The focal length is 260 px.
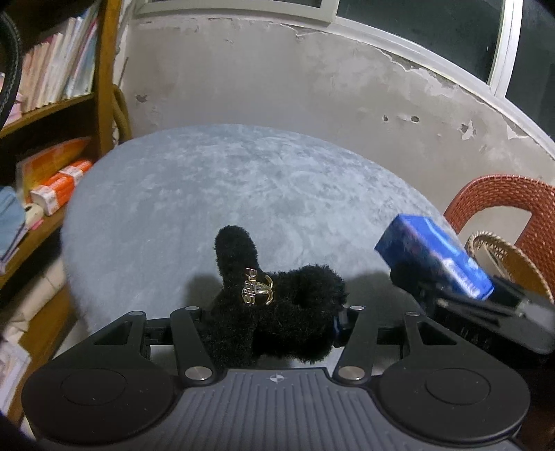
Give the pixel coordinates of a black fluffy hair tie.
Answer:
(278, 309)

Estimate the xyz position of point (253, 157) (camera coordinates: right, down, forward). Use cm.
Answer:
(-3.9, -13.7, 42.9)

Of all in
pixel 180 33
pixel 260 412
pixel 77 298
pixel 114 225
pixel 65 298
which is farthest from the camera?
pixel 180 33

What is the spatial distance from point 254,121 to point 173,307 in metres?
0.896

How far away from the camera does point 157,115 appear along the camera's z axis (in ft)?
3.103

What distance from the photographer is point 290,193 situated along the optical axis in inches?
13.68

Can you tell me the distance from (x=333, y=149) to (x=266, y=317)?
1.749 feet

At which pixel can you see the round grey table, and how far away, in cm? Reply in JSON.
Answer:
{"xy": [243, 194], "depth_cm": 32.2}

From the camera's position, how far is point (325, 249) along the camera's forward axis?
0.879ft

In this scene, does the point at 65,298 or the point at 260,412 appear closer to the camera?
the point at 260,412

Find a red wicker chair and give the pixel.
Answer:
(504, 201)

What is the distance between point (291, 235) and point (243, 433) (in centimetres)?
23.9

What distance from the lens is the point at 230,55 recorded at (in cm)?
77.7

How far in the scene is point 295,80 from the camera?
0.810m

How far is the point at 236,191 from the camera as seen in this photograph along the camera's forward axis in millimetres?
324

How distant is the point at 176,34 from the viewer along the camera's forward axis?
73.0 cm

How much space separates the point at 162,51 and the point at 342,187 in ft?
3.126

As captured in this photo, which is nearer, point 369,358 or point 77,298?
point 369,358

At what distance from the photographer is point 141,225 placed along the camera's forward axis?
23.6cm

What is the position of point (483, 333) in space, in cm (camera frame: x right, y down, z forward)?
(10.3, 4.8, 9.2)
